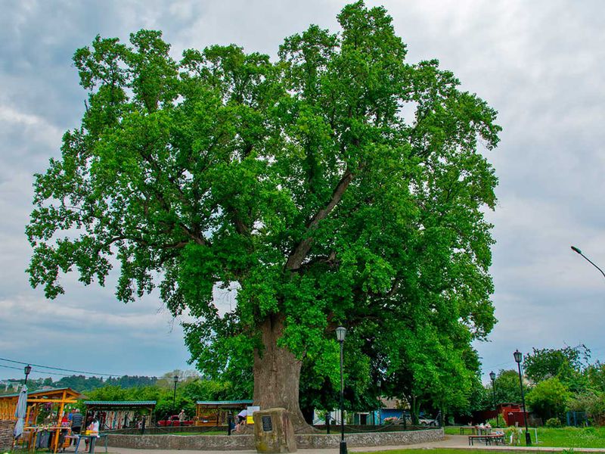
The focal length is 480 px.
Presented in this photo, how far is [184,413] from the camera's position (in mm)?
45344

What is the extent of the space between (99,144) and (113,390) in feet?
110

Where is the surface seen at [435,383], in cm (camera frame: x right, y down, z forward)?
(565, 665, 2047)

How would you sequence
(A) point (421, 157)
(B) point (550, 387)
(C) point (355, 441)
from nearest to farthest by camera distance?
(C) point (355, 441) < (A) point (421, 157) < (B) point (550, 387)

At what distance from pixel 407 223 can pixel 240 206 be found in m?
7.65

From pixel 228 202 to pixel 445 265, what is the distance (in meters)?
9.90

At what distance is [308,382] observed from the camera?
107 feet

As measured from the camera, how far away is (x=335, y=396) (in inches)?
1355

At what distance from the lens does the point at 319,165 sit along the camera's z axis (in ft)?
75.7

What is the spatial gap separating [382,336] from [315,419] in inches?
1247

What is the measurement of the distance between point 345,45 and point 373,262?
10265 mm

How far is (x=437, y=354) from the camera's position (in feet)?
69.3

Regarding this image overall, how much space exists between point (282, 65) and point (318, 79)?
7.67ft

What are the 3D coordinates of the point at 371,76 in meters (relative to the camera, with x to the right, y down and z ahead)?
(3.05, -6.61, 21.17)

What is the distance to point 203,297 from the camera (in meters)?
22.1

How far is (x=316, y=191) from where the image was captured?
23203mm

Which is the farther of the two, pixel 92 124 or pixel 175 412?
pixel 175 412

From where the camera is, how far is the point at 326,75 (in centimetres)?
2219

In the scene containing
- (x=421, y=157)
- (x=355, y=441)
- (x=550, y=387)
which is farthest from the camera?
(x=550, y=387)

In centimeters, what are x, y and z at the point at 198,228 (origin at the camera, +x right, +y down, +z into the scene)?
(-491, 9, 2269)

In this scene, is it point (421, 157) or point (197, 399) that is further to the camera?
point (197, 399)

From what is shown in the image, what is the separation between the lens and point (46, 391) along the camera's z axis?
18781mm

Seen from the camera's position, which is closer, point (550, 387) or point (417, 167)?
point (417, 167)
